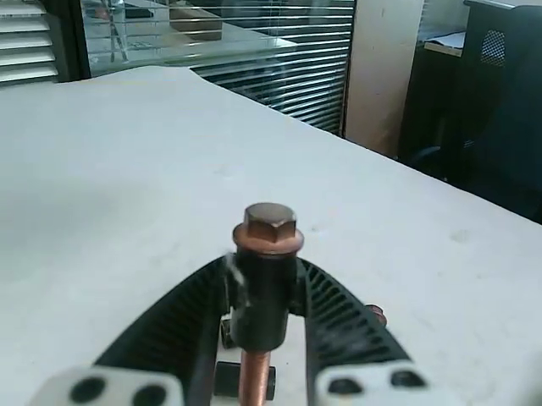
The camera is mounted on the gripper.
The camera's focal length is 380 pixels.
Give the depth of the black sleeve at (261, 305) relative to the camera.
12.2cm

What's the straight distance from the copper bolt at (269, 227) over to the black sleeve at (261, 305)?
2.7cm

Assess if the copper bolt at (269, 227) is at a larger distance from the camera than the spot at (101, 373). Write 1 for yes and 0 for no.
1

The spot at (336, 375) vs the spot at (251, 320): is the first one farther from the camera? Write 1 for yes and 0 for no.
0

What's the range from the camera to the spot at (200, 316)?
10.0cm

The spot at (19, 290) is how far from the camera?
27.9cm

